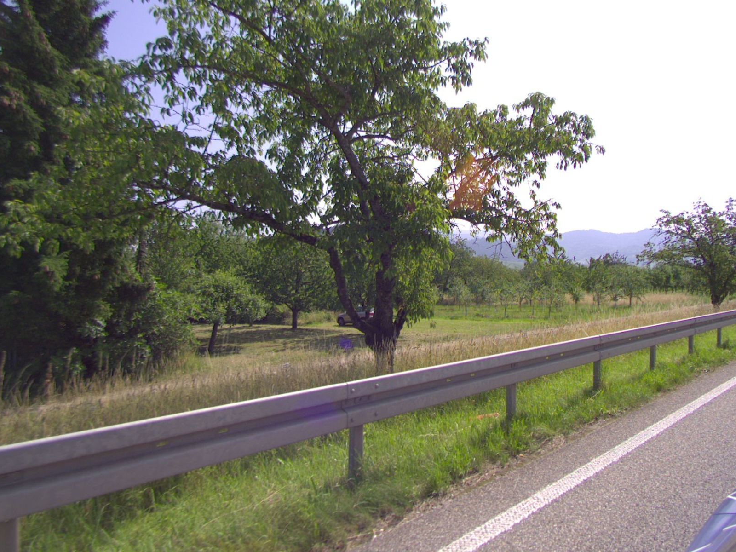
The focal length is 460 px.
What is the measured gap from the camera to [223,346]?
23687 millimetres

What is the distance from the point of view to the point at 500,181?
9563 mm

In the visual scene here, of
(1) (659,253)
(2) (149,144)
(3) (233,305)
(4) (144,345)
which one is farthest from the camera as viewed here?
(1) (659,253)

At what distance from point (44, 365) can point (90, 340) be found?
4.96ft

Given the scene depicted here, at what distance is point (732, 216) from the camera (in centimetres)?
2697

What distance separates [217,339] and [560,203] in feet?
73.8

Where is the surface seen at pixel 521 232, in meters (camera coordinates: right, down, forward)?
(3.69, -1.01, 10.87)

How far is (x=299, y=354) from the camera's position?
763 inches

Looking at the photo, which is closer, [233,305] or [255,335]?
[233,305]

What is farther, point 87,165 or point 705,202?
point 705,202

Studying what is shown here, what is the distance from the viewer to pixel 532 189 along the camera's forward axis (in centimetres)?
1030

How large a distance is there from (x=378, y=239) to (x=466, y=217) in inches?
138

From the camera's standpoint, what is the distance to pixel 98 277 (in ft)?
44.4

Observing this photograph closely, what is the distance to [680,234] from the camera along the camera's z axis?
1126 inches

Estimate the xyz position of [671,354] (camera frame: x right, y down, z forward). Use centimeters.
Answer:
(591, 148, 882)

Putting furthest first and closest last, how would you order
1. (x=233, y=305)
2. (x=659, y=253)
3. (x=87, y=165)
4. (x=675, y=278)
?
(x=675, y=278) → (x=659, y=253) → (x=233, y=305) → (x=87, y=165)

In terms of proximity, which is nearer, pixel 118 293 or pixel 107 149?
pixel 107 149

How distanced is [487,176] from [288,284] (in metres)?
19.7

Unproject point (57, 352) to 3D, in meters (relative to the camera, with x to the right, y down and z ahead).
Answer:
(-9.45, 2.25, 14.11)

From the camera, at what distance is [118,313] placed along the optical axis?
1537cm

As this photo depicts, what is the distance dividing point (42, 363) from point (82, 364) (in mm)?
1094

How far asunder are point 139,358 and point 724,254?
28.6 m

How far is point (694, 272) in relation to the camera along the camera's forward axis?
2655 cm
